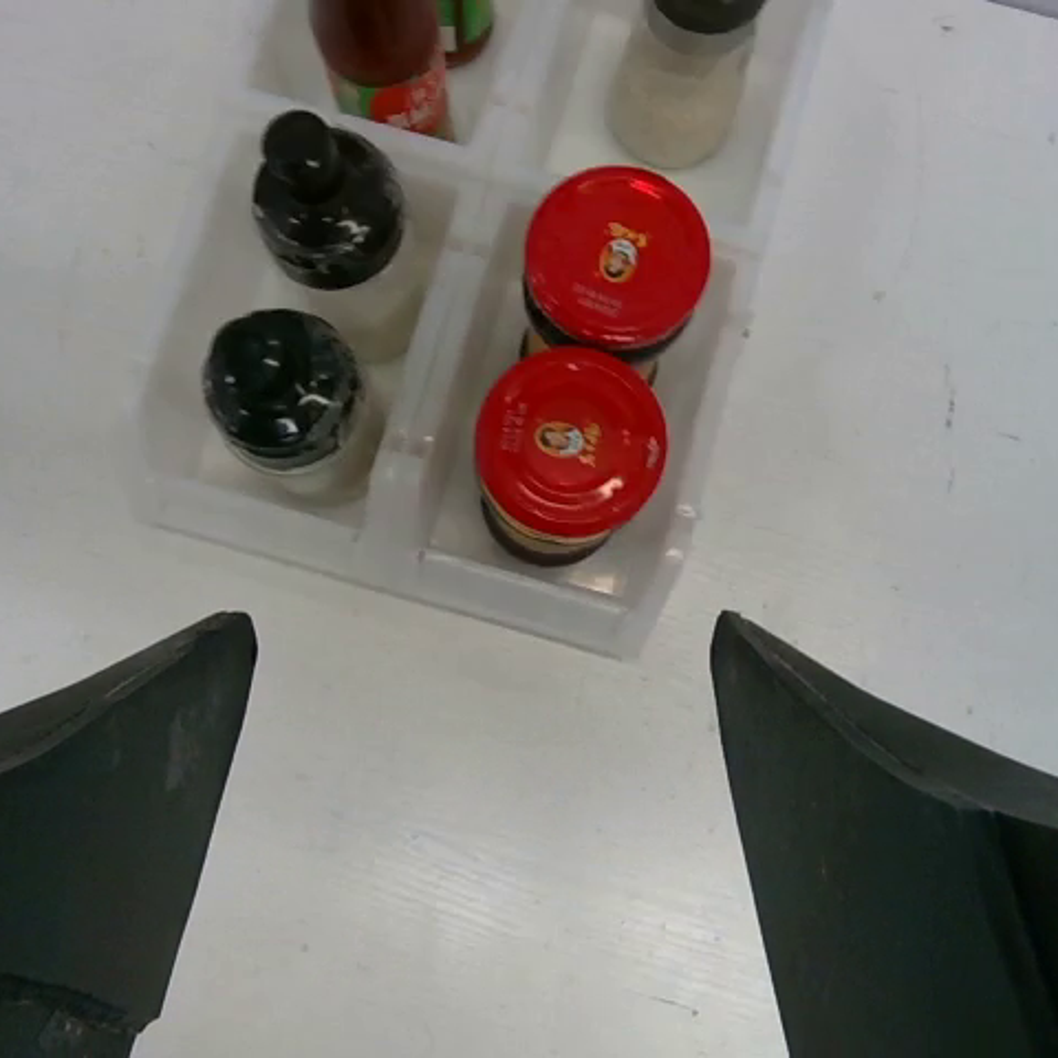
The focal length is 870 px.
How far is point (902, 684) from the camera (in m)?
0.419
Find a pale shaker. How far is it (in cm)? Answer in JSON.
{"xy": [675, 91], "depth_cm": 39.0}
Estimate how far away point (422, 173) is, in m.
0.366
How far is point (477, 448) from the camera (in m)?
0.293
